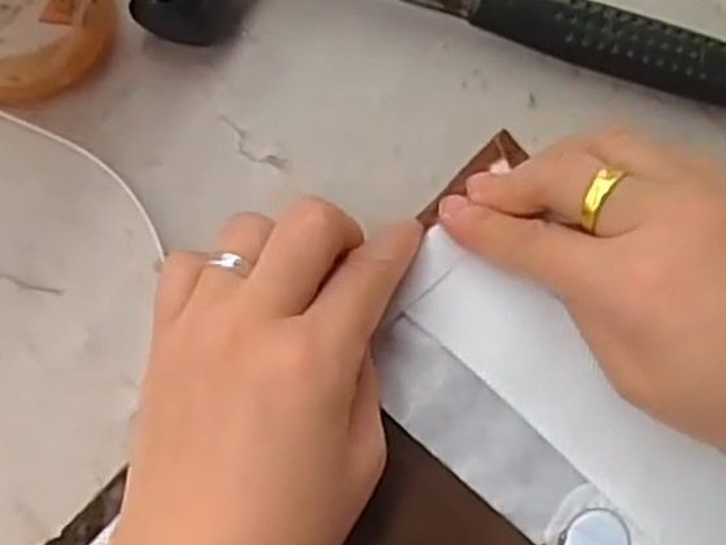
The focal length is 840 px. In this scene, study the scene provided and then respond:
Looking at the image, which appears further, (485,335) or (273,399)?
(485,335)

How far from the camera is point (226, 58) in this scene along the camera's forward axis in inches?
11.15

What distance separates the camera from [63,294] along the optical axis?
0.27 m

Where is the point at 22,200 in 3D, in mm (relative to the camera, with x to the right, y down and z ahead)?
(-106, -22, 272)

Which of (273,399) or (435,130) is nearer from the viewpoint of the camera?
(273,399)

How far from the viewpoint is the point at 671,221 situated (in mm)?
219

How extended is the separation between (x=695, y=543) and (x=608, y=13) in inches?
6.82

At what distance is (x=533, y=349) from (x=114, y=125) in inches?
6.00

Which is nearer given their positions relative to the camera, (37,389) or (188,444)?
(188,444)

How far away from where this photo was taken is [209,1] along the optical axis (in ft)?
0.88

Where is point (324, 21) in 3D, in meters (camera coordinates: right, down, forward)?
(-0.012, -0.084, 0.287)

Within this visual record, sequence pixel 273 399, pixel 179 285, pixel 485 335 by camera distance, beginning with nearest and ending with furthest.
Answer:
pixel 273 399, pixel 179 285, pixel 485 335

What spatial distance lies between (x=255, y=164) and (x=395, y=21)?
6.9 cm

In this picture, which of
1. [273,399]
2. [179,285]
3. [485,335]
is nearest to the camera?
[273,399]

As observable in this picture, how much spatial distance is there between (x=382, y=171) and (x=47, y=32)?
0.11 meters

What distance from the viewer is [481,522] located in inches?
10.01

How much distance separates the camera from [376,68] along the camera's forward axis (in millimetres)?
285

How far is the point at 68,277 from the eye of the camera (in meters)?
0.27

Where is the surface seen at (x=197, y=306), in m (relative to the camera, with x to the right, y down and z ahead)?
(-0.045, 0.009, 0.232)

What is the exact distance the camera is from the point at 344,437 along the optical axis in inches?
8.68

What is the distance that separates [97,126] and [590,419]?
183 millimetres

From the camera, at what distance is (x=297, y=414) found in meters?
0.21
